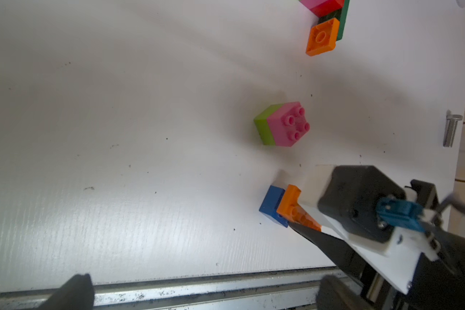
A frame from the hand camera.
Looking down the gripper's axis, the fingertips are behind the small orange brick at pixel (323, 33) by 24 centimetres.
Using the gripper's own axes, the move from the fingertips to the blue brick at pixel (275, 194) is 8 centimetres right, 8 centimetres down and 16 centimetres forward.
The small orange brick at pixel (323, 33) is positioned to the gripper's right.
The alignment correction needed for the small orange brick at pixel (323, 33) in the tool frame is 14 centimetres right and 8 centimetres up.
